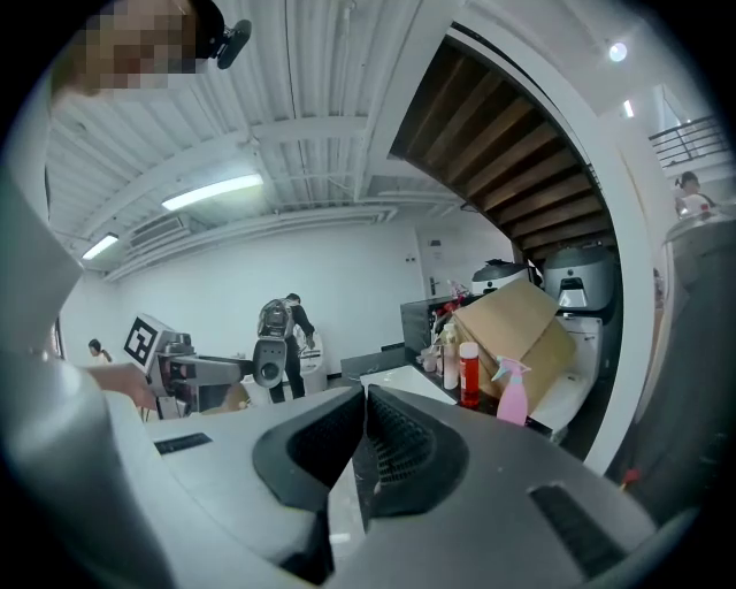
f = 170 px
If I'm looking through this camera, how far away is point [378, 331]? Use m.
2.89 m

Between point [225, 270] and point [405, 318], which is nearer the lens?
Point [405, 318]

How far away from the viewer does point [451, 196] sit? Use m.
2.47 m

What is the direct line distance between point [404, 228] and point [323, 387]? Use m.
3.00 m

What's the depth to point [323, 387]? Use m.
2.36 m

